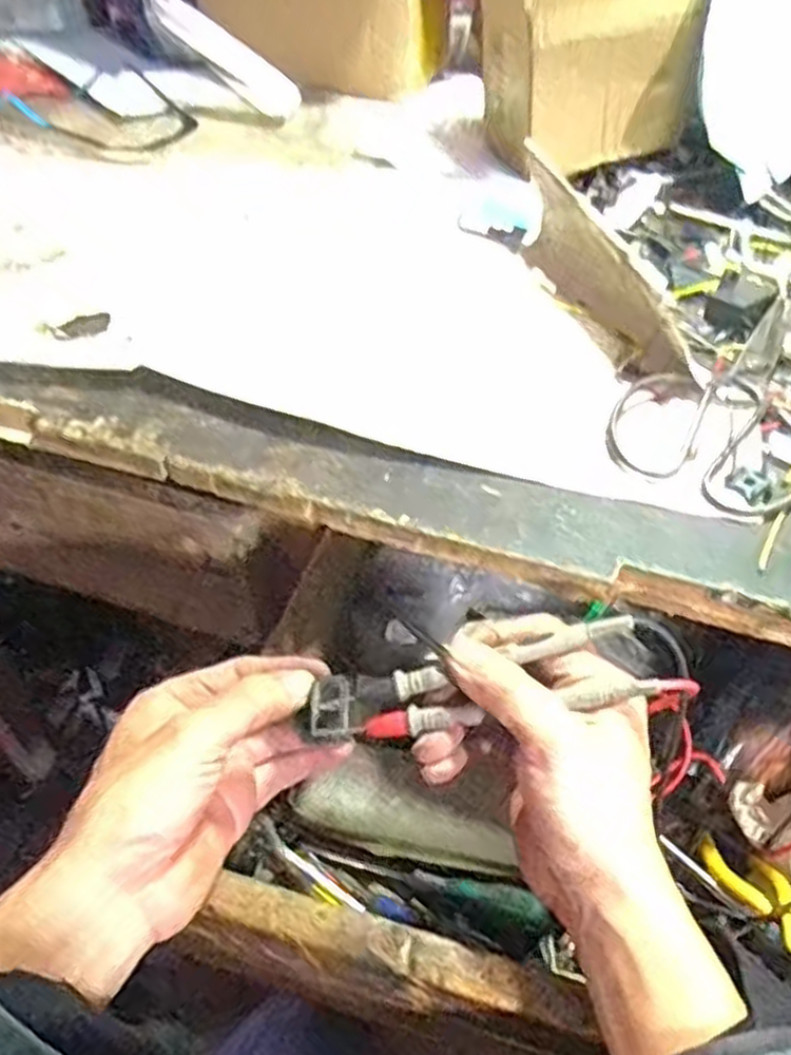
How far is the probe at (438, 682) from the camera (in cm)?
37.6
